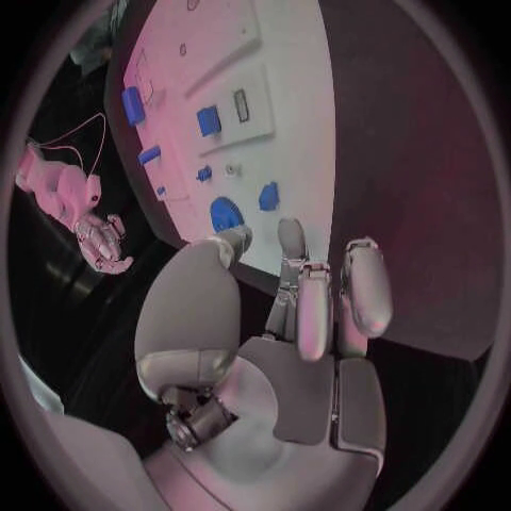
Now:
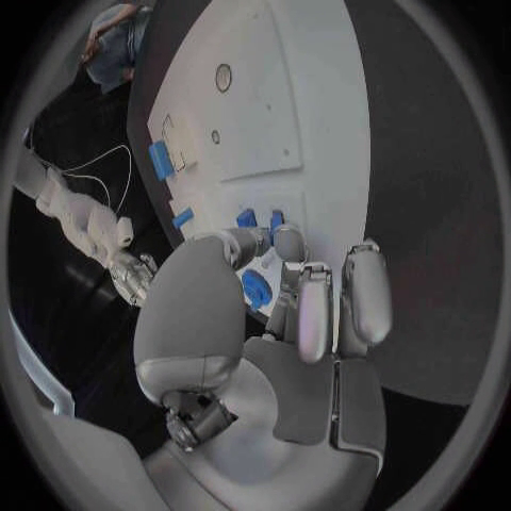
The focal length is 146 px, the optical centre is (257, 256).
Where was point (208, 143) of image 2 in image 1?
[175, 61]
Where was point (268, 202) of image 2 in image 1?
[229, 89]
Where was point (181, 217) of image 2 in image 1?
[147, 154]
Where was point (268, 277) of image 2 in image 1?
[236, 198]
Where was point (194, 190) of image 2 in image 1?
[162, 123]
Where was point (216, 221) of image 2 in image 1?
[182, 148]
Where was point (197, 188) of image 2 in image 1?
[165, 119]
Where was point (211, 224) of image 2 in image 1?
[177, 155]
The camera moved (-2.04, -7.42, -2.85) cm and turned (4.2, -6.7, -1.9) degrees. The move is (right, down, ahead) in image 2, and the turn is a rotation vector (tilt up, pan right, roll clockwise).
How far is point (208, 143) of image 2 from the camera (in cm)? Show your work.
Same point in image 1: (175, 61)
Lens distortion: too large to triangulate
Depth by eye ≈ 14.5 cm
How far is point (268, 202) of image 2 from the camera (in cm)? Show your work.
Same point in image 1: (229, 89)
Lens distortion: too large to triangulate
Depth by eye ≈ 13.8 cm
